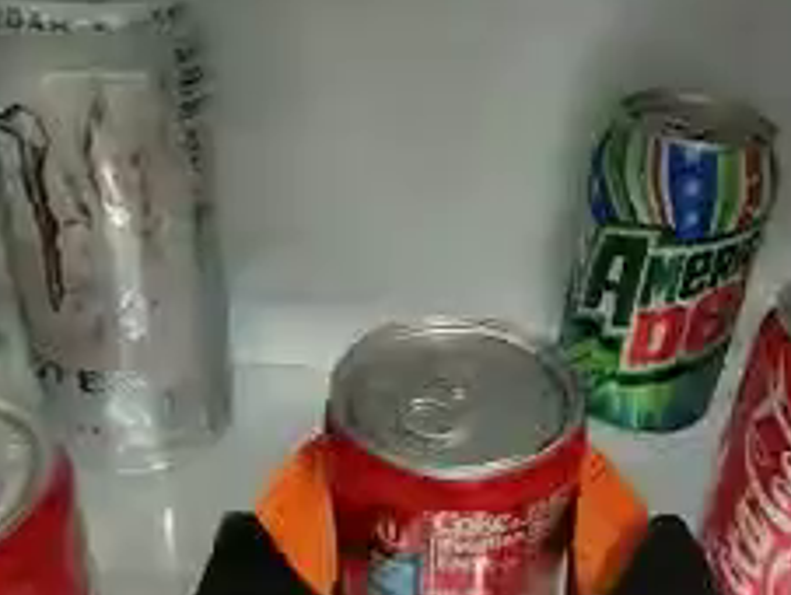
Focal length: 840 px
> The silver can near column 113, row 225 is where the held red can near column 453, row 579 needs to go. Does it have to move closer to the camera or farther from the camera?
farther
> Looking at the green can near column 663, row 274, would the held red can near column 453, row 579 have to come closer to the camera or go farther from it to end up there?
farther
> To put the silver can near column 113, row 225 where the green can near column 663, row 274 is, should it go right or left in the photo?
right
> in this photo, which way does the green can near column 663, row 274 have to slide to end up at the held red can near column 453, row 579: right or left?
left
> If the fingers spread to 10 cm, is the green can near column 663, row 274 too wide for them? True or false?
False
